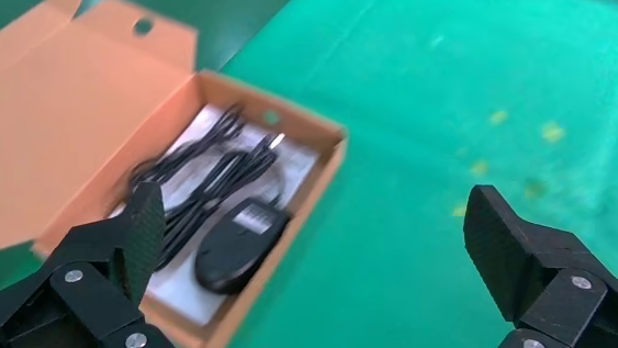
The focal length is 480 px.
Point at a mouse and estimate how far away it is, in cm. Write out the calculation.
Position in the image: (240, 243)
Edges: (205, 288), (266, 204)
Span in the image = sqrt((266 - 205)^2 + (288 - 204)^2) = 104 px
Actual span ≈ 8.6 cm
Depth = focal length * actual span / span in the image = 480 * 8.6 / 104 = 39.7 cm
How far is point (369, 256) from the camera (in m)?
0.408
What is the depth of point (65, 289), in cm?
10.1
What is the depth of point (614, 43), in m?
0.528
